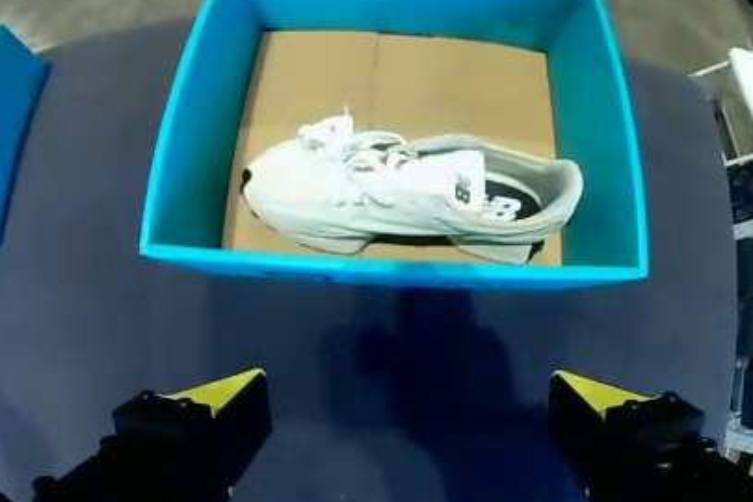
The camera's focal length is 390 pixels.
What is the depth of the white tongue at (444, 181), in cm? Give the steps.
Physical size ≈ 6.3 cm
Edges: (400, 181), (484, 181)
Apparent size = 484 - 400 = 84 px
Distance from the camera = focal length · physical size / apparent size = 390 · 6.3 / 84 = 29.2 cm
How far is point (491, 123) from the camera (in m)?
0.41
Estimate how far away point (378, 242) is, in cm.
37.9
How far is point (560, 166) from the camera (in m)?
0.29
